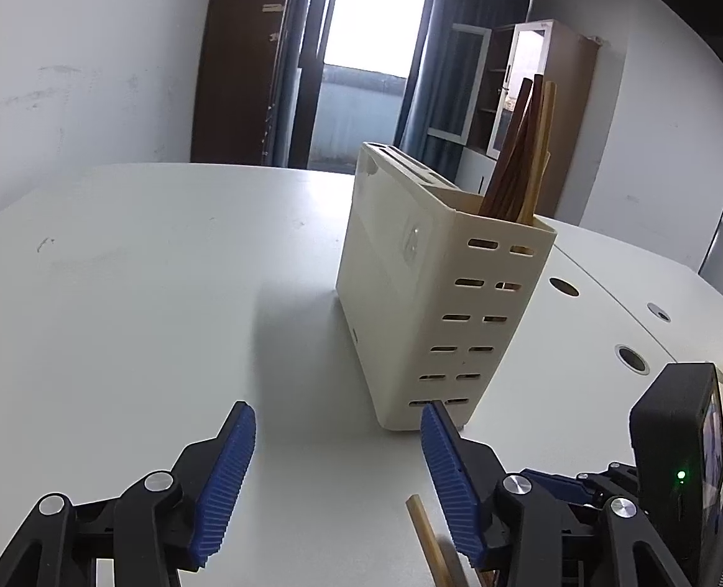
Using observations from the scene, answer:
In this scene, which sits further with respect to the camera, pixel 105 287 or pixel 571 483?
pixel 105 287

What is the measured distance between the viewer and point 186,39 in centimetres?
138.1

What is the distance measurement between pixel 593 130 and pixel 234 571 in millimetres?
2603

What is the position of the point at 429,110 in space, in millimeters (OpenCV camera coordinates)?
(566, -1484, 2808)

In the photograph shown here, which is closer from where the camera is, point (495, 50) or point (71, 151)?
point (71, 151)

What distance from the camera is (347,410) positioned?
26.0cm

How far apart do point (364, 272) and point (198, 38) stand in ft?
6.585

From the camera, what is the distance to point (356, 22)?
255.8cm

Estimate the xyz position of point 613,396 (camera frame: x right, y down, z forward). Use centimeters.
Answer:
(27.2, 10.4, 33.4)

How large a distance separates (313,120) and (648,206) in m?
2.647

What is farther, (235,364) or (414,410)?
(235,364)

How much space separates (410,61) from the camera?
2764mm

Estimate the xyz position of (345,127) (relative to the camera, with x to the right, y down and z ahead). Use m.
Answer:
(-0.121, -1.430, 3.057)

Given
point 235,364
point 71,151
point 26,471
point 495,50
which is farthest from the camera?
point 495,50

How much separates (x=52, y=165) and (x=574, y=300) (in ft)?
3.667

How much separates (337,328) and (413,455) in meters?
0.143

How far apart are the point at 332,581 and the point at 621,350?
461 millimetres

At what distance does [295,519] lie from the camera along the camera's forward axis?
0.178 metres

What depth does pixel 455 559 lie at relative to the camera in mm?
170

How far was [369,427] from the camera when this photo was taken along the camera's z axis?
0.817 ft

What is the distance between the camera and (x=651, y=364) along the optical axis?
410 millimetres

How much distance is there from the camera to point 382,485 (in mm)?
210

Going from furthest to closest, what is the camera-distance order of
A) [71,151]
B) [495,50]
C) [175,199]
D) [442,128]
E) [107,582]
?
[442,128] > [495,50] > [71,151] > [175,199] > [107,582]
